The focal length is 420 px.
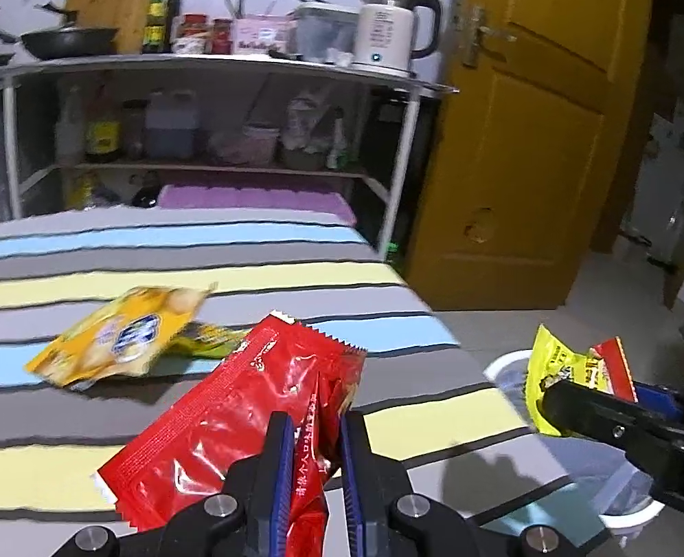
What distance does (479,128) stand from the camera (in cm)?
113.1

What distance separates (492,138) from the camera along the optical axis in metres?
1.16

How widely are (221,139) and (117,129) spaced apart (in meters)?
0.33

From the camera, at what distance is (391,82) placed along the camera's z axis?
0.94 metres

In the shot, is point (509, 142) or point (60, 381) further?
point (509, 142)

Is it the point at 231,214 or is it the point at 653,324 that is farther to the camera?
the point at 653,324

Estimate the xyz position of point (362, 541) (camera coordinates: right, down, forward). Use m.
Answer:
(0.004, 0.049, 0.068)

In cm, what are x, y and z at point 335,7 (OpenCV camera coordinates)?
(-0.8, -75.3, 99.5)

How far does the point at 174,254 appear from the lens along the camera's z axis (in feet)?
1.37

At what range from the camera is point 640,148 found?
235.3cm

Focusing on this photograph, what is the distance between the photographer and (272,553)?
0.07 metres

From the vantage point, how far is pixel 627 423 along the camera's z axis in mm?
122

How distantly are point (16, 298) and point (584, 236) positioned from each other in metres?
1.75

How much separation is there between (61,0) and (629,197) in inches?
133.62

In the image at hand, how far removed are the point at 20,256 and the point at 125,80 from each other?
950mm

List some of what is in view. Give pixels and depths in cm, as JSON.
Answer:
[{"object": "kettle", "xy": [389, 25], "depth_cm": 85.8}, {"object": "crinkled red wrapper", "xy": [228, 431], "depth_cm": 12.0}, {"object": "orange-yellow chip bag", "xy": [121, 338], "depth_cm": 24.4}, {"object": "yellow-and-red packet", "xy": [575, 376], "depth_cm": 16.0}, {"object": "yellow door", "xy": [537, 128], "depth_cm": 118.1}]

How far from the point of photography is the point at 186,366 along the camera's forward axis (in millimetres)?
278

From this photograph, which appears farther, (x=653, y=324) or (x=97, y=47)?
(x=653, y=324)
